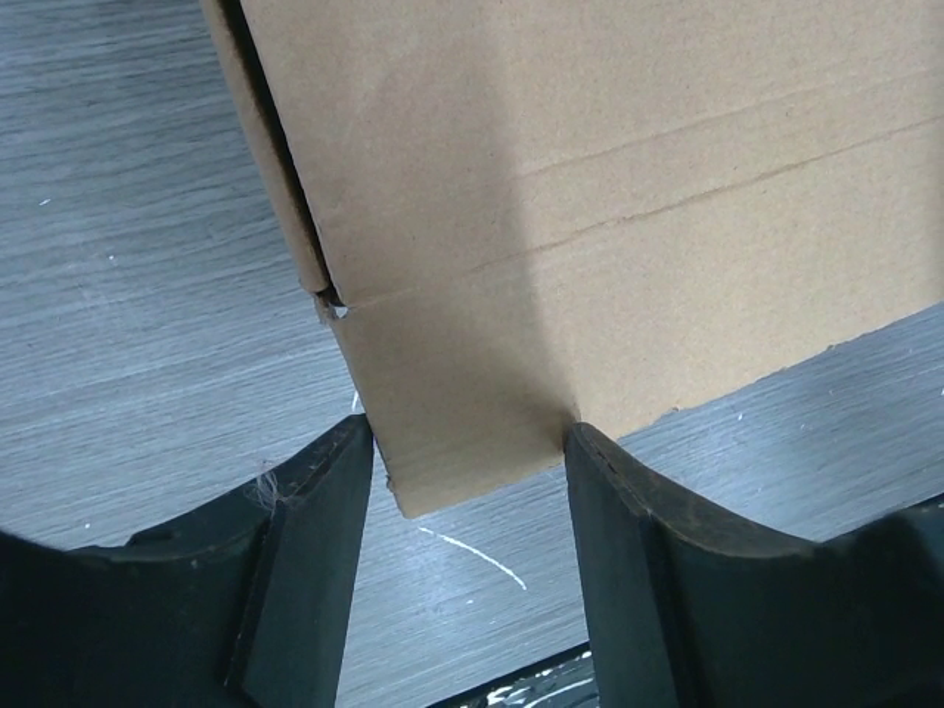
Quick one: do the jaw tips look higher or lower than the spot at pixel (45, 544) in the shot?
In the shot, the jaw tips appear higher than the spot at pixel (45, 544).
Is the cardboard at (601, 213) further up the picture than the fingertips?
Yes.
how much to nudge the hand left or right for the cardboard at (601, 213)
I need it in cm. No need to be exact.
The side-to-side move that centers the gripper on the cardboard at (601, 213) is 3 cm right.
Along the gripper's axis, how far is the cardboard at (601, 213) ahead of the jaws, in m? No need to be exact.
Along the gripper's pointing direction, the cardboard at (601, 213) lies ahead of the fingertips by 0.03 m.
